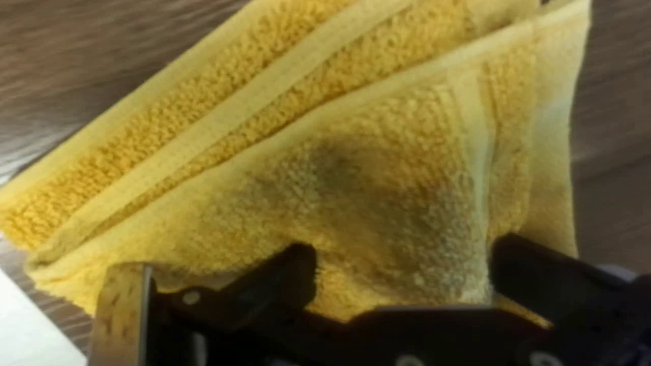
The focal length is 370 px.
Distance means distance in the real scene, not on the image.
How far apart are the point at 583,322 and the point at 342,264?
7.4 cm

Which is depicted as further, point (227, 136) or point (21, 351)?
point (21, 351)

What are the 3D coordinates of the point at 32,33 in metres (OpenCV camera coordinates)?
(-0.078, -0.040, 0.099)

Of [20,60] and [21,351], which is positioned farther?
[21,351]

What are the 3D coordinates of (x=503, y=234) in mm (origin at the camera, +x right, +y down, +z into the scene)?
(63, 18, 133)

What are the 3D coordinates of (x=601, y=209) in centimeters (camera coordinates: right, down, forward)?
(10.5, 1.0, 14.2)

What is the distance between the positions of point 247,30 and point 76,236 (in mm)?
87

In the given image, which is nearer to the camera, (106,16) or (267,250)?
(106,16)

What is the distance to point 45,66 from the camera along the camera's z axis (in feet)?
0.338

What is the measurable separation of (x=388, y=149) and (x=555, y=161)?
59 millimetres

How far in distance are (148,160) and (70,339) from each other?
3.46 inches

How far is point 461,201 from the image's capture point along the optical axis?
12.8cm

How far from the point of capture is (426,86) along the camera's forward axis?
11.6 centimetres

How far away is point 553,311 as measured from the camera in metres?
0.113

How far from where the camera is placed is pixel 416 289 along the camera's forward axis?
13.6cm

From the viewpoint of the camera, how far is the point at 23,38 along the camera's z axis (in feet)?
0.326

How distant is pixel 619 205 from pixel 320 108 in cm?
12.0

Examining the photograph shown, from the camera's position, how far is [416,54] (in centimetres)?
11.4

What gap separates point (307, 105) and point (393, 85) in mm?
27

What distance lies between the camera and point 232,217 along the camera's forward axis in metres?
0.125

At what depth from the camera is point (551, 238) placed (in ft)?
0.452
